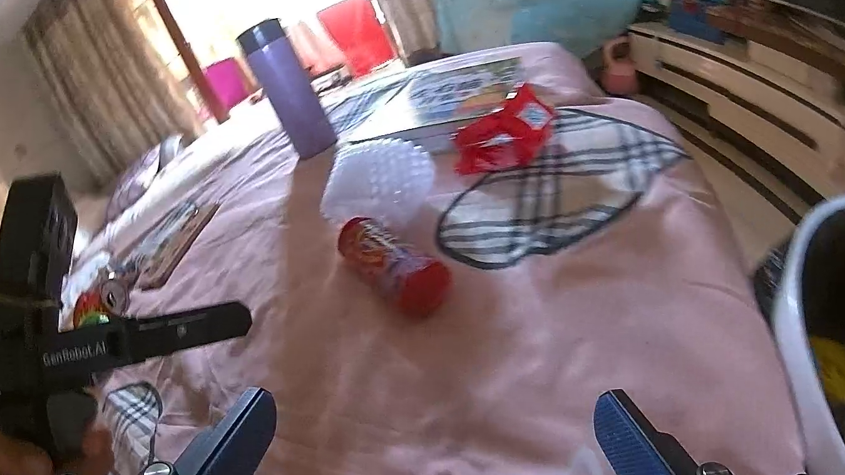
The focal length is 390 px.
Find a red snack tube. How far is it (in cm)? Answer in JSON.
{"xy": [409, 277], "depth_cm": 19.2}
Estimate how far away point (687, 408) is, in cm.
10.9
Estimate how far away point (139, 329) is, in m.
0.159
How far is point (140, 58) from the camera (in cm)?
138.0
